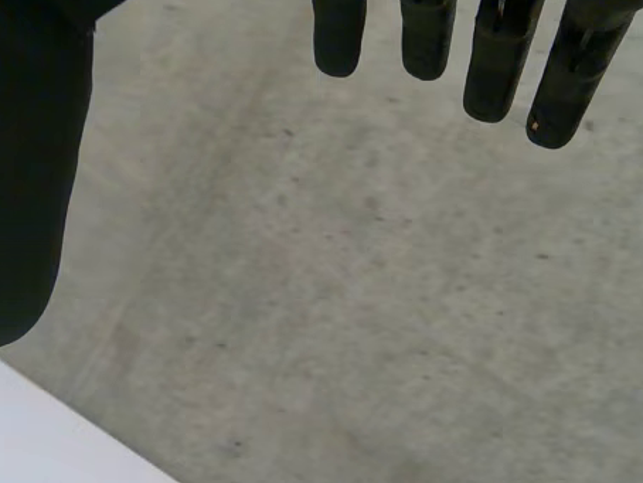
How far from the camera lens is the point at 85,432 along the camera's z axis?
2.103ft

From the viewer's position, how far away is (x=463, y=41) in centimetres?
64.5

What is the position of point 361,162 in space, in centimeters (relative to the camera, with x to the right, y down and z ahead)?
(4.7, -9.1, 65.3)

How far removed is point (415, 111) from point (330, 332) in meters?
0.272

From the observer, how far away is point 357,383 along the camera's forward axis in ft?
2.086

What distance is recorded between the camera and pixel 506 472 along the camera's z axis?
607 millimetres

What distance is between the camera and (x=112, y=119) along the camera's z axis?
2.289ft

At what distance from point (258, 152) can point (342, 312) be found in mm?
214

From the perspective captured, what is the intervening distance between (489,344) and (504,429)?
0.096 meters

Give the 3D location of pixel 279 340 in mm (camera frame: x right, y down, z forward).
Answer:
(-49, 117, 651)

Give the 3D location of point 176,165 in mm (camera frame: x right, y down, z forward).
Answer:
(-176, -92, 683)

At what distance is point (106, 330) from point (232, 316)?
16.2 cm

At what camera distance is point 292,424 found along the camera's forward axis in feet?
2.108

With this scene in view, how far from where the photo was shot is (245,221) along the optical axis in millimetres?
667

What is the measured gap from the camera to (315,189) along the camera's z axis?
0.658 m

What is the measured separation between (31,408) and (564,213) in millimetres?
644

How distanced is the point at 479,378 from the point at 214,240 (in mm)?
346

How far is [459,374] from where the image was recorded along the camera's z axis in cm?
62.1
